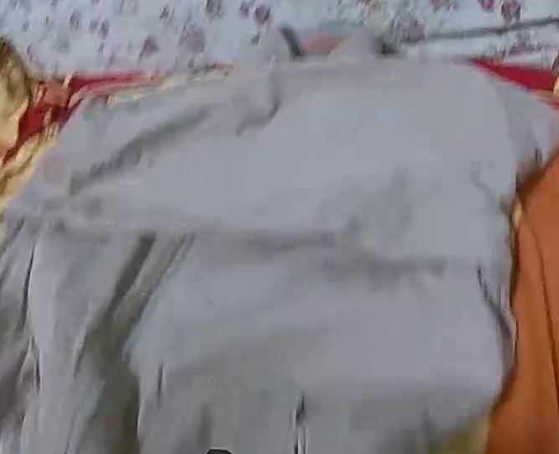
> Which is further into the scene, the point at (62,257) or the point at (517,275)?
It would be the point at (62,257).
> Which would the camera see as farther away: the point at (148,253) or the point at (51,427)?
The farther one is the point at (148,253).
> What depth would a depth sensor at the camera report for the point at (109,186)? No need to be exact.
It's 40cm away.
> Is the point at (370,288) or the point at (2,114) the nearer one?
The point at (370,288) is nearer.
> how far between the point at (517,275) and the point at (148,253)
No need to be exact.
Roughly 24cm in a straight line.
